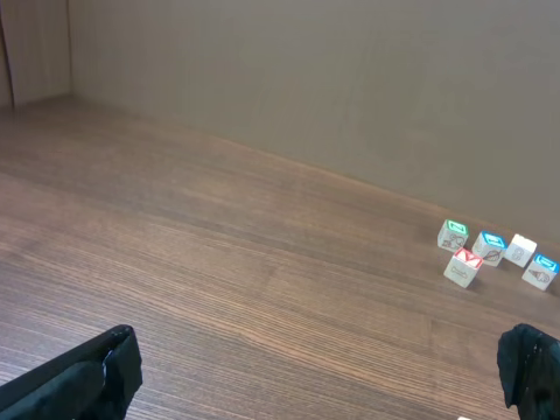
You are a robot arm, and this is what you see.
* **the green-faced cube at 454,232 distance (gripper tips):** 43 centimeters
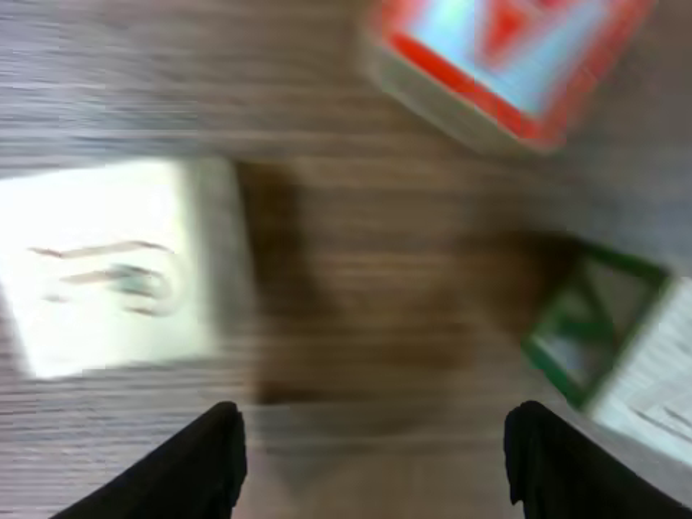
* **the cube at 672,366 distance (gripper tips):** 6 centimeters
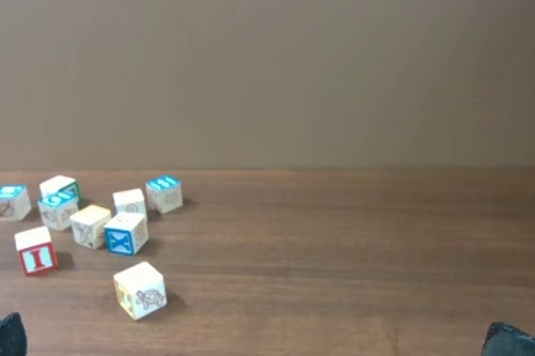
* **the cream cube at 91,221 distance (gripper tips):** 41 centimeters
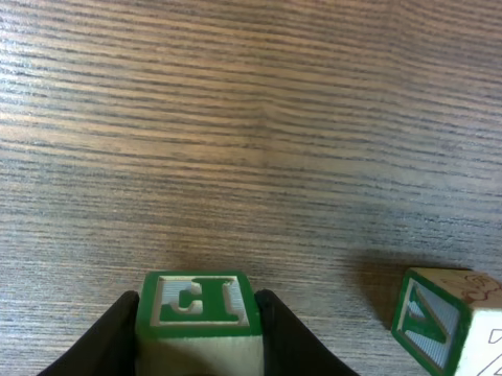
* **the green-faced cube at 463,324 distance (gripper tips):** 8 centimeters
